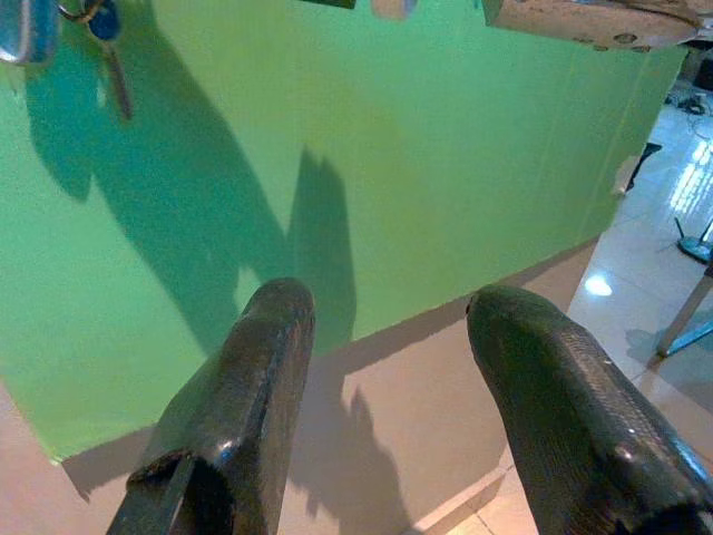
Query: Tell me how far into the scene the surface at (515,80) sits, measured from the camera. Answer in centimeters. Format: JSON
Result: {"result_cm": 33.2}
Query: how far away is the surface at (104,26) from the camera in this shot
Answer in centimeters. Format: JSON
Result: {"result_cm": 18.4}
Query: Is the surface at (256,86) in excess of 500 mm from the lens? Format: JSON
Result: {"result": false}
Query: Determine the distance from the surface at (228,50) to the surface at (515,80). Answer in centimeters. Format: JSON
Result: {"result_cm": 21.5}
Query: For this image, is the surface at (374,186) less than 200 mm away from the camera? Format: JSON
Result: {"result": false}
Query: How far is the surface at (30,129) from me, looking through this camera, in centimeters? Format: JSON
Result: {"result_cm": 19.1}
